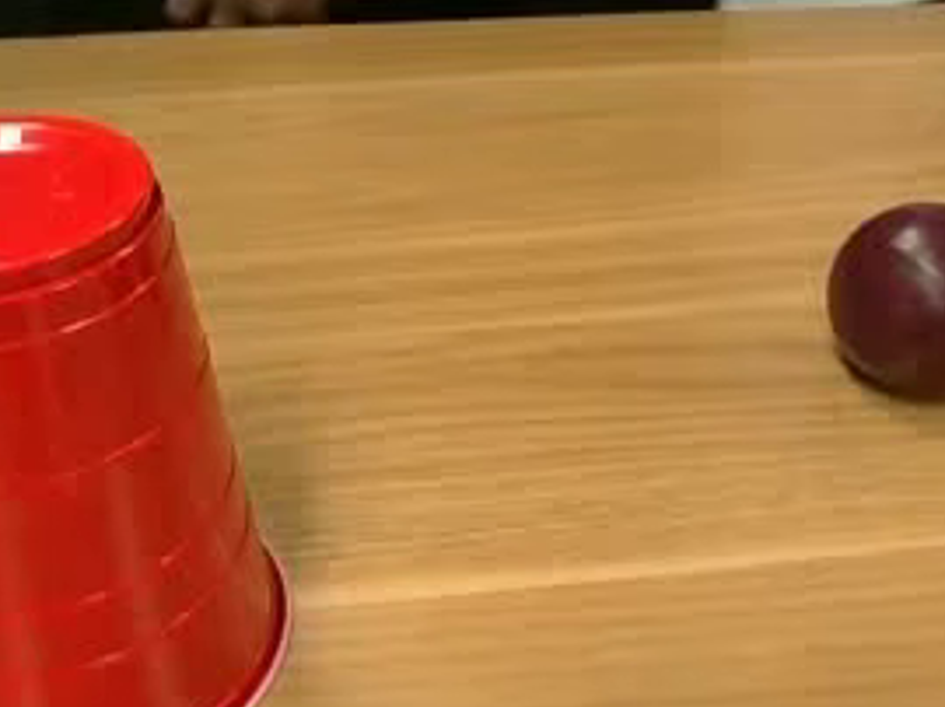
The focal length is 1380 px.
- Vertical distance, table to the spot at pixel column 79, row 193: 11.1 cm.
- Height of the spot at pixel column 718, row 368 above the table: 0.0 cm.
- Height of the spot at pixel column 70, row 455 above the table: 7.1 cm.
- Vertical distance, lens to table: 23.0 cm.
